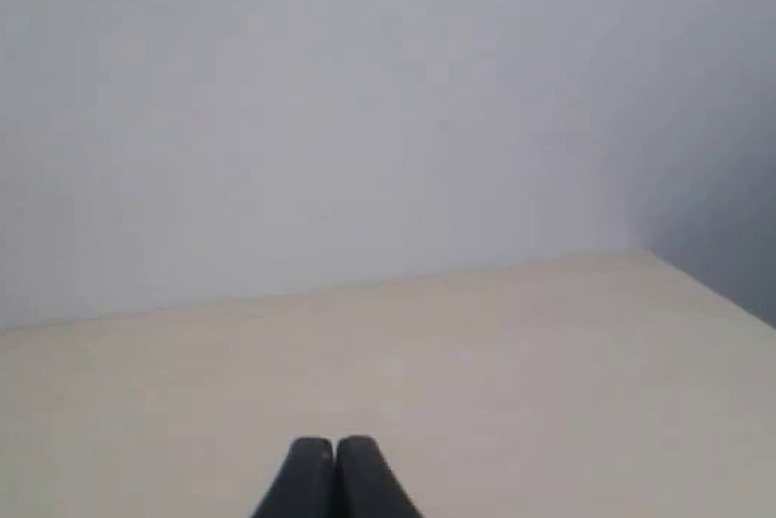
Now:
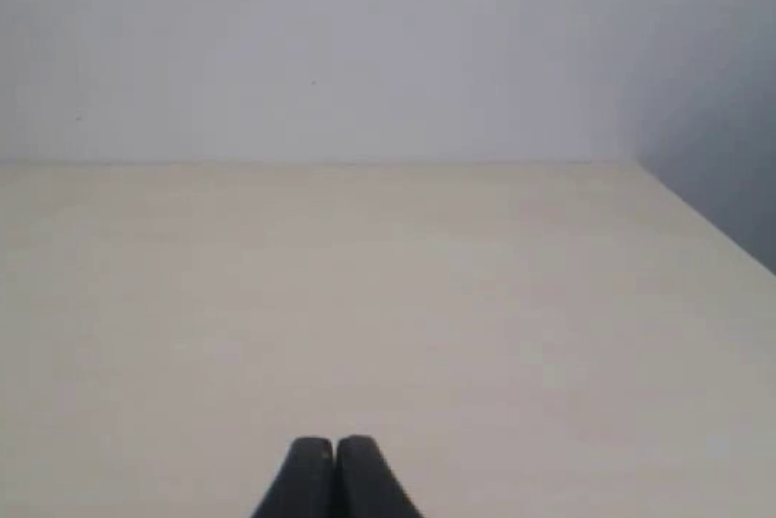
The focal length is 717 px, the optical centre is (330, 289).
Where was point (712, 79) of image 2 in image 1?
[705, 167]
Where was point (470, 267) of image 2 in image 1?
[495, 378]
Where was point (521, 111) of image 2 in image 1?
[525, 219]
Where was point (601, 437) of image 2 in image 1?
out of view
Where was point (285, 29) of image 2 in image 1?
[293, 175]
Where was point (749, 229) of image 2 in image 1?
[773, 303]
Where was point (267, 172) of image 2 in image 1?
[290, 305]
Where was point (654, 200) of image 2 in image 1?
[669, 289]
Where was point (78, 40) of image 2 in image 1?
[106, 209]
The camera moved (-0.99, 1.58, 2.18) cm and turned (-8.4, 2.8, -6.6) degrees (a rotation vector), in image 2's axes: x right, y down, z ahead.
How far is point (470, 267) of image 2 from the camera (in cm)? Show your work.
In image 1: (495, 378)
Lens distortion: small
With the camera's turn undone = (495, 378) rotated by (8.4, -2.8, 6.6) degrees = (452, 288)
Parallax in y = 288 - 267 = 21 px
Pixels from centre = 288 - 289 = -1 px
Depth = (focal length * move down - pixels from centre * move ahead) / parallax = (717 * 1.58 - (-1) * 2.18) / 21 = (1132.86 - (-2.18)) / 21 = 1135.04 / 21 = 54.0 cm
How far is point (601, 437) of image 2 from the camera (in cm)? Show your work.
In image 1: out of view, so can't triangulate
Depth ≈ 39.4 cm
